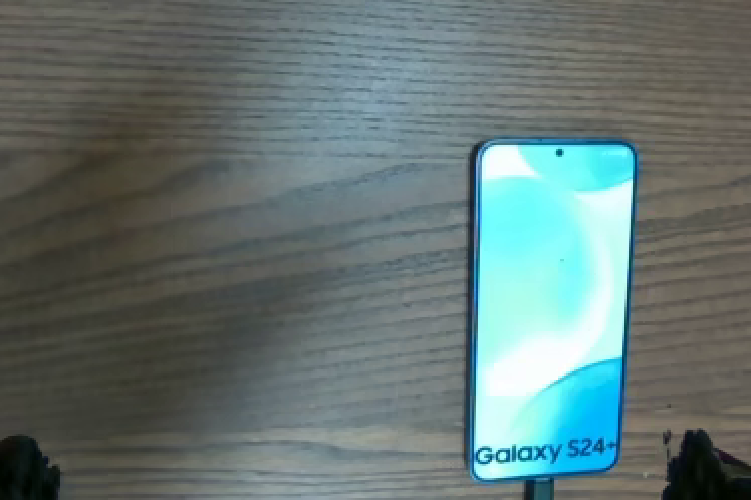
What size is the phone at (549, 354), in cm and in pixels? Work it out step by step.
Real span ≈ 15.7 cm
Edges: (546, 476), (555, 139)
Span in pixels = sqrt((555 - 546)^2 + (476 - 139)^2) = 337 px
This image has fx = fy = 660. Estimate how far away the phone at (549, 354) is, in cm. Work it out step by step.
Distance from the camera = focal length * real span / span in pixels = 660 * 15.7 / 337 = 30.7 cm
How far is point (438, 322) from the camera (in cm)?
29.6
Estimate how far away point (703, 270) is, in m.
0.316
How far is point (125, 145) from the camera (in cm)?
26.2
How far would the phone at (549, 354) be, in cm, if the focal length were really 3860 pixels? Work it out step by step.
Distance from the camera = focal length * real span / span in pixels = 3860 * 15.7 / 337 = 179.8 cm
